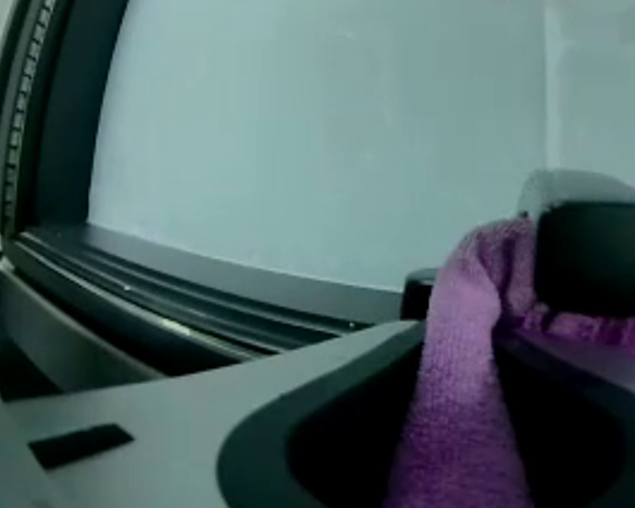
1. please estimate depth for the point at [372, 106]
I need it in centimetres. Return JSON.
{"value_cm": 20.2}
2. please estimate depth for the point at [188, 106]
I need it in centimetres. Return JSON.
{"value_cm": 28.3}
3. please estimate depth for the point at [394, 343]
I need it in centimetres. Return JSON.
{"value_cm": 10.5}
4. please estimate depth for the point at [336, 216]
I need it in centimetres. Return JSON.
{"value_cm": 22.2}
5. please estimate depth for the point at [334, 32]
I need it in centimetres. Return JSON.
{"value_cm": 21.1}
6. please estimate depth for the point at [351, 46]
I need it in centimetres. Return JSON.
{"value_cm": 20.6}
